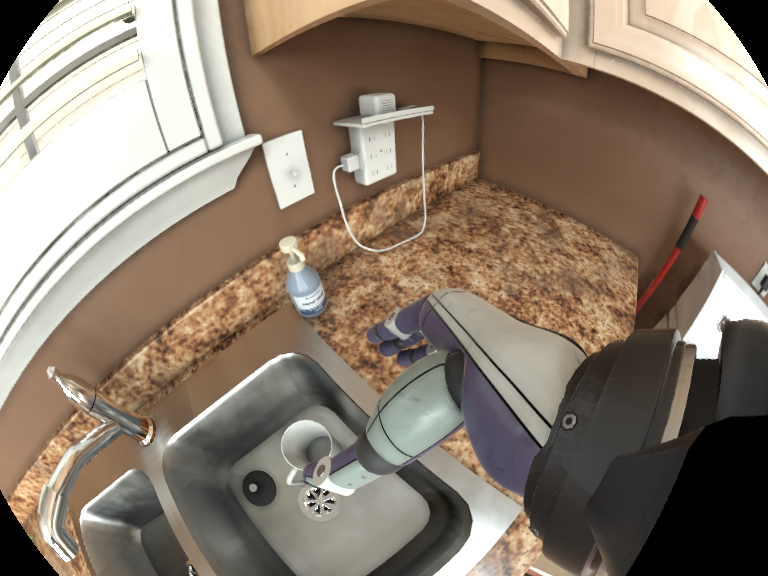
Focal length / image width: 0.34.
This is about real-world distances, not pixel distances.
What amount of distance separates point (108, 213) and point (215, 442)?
0.43 metres

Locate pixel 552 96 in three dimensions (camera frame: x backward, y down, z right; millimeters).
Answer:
(-473, -524, 461)

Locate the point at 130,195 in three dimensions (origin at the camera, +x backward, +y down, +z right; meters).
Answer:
(-0.194, -0.111, -0.305)

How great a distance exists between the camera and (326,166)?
1.433 ft

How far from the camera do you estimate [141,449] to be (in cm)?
25.9

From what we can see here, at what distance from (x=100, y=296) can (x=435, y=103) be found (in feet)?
2.59

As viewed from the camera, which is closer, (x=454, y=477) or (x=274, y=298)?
(x=454, y=477)

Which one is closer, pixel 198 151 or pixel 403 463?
pixel 403 463

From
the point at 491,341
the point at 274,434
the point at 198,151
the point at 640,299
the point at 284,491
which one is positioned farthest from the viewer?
the point at 640,299

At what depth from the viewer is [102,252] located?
19.6 cm

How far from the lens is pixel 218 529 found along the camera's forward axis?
0.24 metres

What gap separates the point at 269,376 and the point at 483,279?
440 mm

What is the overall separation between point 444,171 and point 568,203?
0.40m

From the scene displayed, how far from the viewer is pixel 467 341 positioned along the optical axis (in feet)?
0.27

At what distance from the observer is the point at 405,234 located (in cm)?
61.1

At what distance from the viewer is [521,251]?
21.60 inches

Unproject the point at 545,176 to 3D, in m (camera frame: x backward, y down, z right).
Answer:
(-0.644, -0.341, 0.494)

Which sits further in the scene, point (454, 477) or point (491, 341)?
point (454, 477)

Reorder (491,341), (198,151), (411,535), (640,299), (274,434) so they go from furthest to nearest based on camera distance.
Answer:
(640,299) → (274,434) → (411,535) → (198,151) → (491,341)

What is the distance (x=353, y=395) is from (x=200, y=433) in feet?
0.98

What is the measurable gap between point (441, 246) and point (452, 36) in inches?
22.16

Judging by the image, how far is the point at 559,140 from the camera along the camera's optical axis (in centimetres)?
54.2

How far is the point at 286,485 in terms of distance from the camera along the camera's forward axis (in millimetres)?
389
